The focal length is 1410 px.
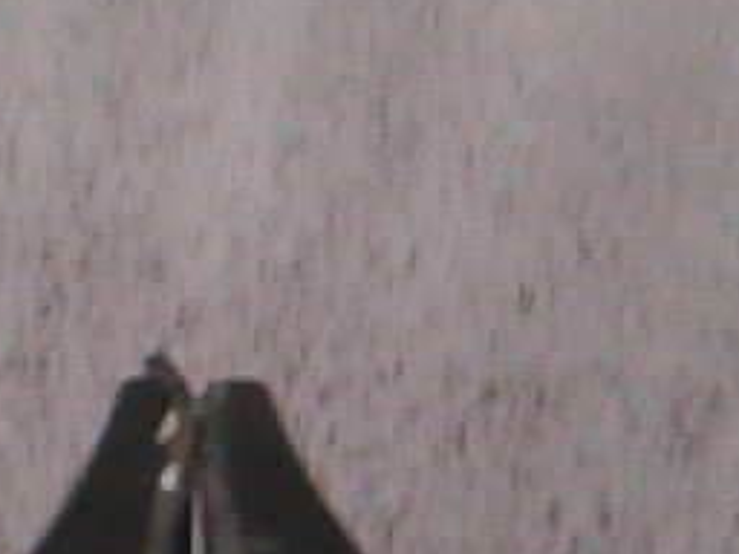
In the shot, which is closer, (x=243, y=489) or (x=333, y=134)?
(x=243, y=489)

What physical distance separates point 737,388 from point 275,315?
0.080 m

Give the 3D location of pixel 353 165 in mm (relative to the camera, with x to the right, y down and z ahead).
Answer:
(-3, -22, 280)

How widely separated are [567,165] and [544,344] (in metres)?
0.062

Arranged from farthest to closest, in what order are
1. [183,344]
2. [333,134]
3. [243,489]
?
[333,134], [183,344], [243,489]

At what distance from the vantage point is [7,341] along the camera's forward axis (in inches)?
8.53

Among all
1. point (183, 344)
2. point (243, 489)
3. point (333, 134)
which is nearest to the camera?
point (243, 489)

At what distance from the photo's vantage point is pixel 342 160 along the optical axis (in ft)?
0.921

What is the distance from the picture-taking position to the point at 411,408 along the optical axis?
0.754ft

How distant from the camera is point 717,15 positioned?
15.11 inches

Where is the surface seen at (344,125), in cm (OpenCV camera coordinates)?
(-0.5, -3.1, 29.1)

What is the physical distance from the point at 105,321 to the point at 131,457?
0.131 meters

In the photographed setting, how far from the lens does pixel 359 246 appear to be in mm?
259

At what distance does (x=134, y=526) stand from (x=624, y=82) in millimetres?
267

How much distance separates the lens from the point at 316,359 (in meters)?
0.232

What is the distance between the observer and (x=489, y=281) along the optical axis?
261mm

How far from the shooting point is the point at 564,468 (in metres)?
0.228

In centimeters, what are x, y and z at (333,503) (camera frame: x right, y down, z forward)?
(-0.6, 3.2, 20.9)

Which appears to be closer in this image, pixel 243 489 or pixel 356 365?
pixel 243 489

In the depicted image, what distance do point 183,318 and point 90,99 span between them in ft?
0.212

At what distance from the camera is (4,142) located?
0.842 ft

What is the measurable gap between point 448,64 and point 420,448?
0.125 m

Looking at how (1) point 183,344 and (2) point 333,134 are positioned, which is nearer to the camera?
(1) point 183,344
